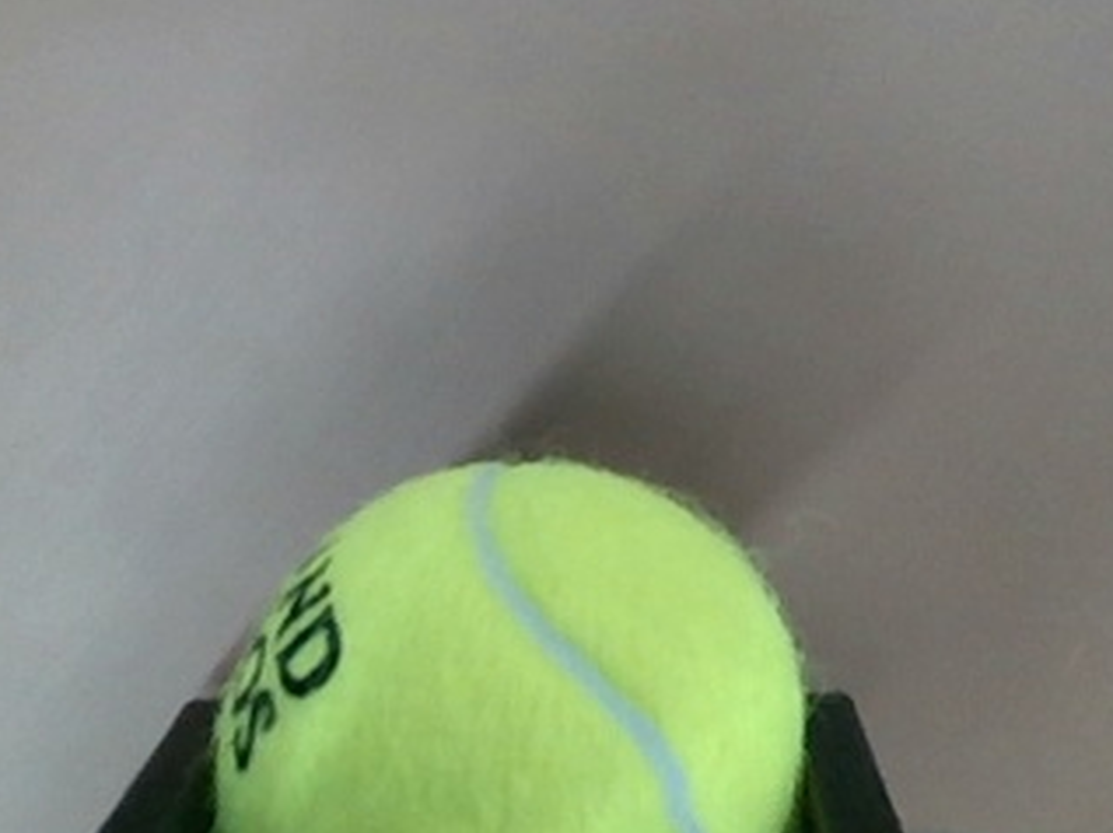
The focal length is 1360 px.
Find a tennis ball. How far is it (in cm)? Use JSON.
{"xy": [509, 722], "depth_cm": 11.9}
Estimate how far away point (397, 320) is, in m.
0.398
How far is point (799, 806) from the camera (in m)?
0.135
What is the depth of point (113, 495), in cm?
42.2
